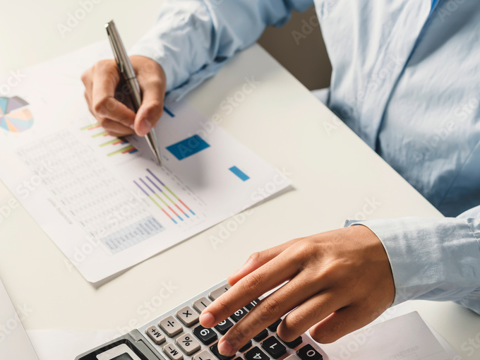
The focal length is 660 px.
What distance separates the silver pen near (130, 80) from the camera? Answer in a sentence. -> Its depth is about 26 inches.
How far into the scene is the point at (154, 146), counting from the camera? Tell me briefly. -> About 25 inches from the camera.
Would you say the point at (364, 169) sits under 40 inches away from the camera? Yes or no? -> yes
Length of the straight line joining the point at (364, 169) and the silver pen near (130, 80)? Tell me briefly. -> Roughly 10 inches in a straight line.
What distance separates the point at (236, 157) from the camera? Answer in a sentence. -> I'd estimate 25 inches.
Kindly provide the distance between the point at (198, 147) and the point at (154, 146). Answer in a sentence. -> My estimate is 2 inches.
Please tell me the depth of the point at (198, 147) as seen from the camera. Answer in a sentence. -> It's 26 inches away.
